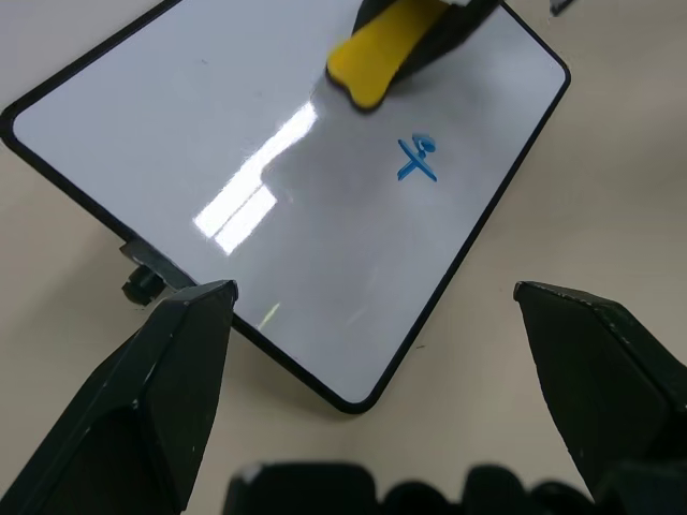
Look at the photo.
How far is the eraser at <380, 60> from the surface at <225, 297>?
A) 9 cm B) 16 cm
B) 16 cm
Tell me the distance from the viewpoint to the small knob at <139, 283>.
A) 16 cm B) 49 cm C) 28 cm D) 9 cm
A) 16 cm
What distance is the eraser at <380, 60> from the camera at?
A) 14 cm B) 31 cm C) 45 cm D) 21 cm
D) 21 cm
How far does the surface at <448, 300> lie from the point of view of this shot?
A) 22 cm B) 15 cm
A) 22 cm
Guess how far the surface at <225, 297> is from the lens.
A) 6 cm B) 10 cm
B) 10 cm
